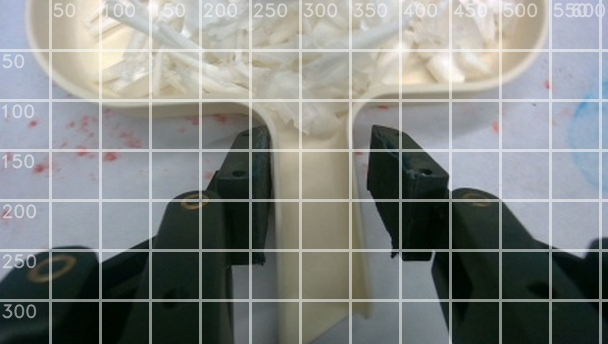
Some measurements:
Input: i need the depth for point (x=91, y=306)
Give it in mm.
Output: 44 millimetres.
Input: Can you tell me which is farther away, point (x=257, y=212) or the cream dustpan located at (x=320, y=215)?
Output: The cream dustpan located at (x=320, y=215).
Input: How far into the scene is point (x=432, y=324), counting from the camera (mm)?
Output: 108 millimetres.
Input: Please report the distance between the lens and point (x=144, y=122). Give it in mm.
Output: 114 millimetres.
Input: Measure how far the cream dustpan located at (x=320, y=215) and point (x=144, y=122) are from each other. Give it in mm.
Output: 74 millimetres.
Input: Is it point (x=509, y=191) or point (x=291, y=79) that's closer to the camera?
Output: Point (x=291, y=79).
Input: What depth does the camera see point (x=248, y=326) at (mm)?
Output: 106 millimetres.
